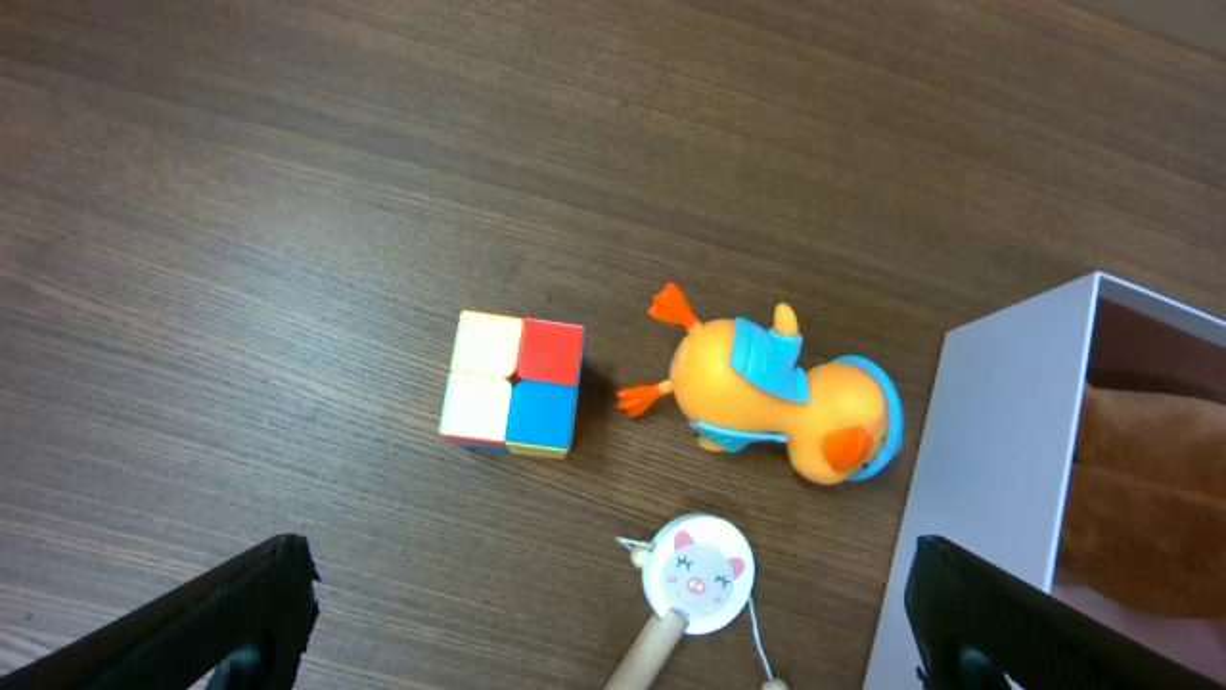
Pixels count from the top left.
Width-wise, the cube at (543, 401) comes in at 23 mm.
The z-distance from the camera to the cube at (543, 401) is 238 mm.
